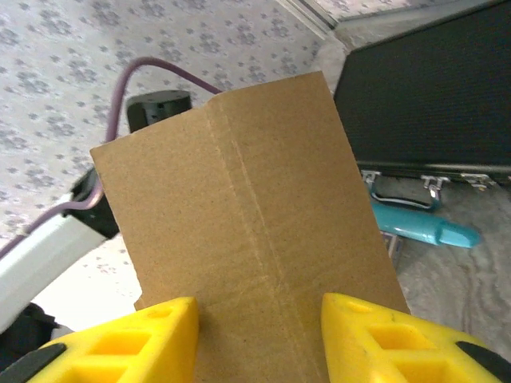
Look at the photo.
shift to point the fingers at the cardboard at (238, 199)	left 0.3 inches; up 1.2 inches
shift to point the fingers at the black case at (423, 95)	right 8.1 inches; up 0.7 inches
the cardboard forward separation from fingertips along the approach axis	0.5 inches
